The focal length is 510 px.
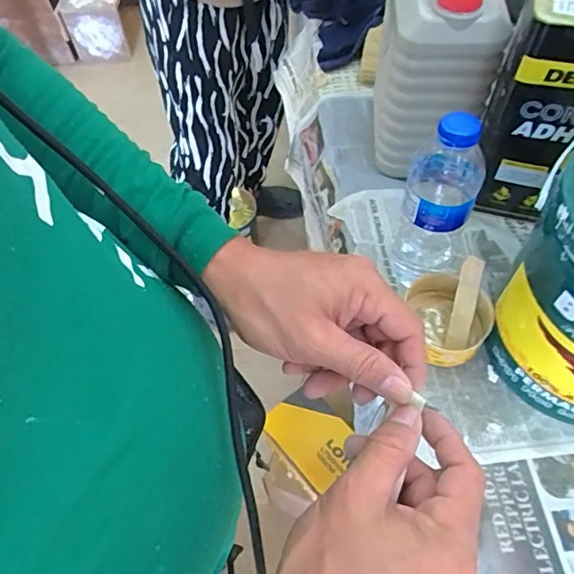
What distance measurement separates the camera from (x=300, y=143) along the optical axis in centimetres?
75.6

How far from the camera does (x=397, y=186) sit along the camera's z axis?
0.62 meters

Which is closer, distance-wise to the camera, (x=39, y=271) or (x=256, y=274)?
(x=39, y=271)

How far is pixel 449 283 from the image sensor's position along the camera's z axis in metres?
0.53

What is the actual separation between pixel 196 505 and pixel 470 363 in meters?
0.34

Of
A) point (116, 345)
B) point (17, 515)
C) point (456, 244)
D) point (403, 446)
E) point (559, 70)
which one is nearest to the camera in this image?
point (17, 515)

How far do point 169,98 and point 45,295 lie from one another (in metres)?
0.92

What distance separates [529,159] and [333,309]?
0.33 m

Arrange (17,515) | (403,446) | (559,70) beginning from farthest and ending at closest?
(559,70) > (403,446) > (17,515)

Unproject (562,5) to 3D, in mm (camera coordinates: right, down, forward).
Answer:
(222, -227, 411)

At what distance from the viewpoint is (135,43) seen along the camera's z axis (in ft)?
6.59

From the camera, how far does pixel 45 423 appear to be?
20.1 centimetres

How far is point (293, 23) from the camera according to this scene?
107.4 cm

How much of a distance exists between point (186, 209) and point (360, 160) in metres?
0.39

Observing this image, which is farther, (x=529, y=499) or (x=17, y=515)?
(x=529, y=499)

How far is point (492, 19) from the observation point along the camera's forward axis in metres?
0.45

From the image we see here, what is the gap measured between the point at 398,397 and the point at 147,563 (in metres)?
0.16

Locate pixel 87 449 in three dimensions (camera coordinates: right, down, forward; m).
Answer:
(-0.083, 0.067, 0.213)

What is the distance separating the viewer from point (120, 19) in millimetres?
1899

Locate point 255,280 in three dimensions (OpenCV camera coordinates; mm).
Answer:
(-19, -4, 304)

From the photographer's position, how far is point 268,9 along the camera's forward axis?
0.99 metres

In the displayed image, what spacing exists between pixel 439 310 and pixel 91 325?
16.17 inches

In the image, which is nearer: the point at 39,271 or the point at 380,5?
the point at 39,271
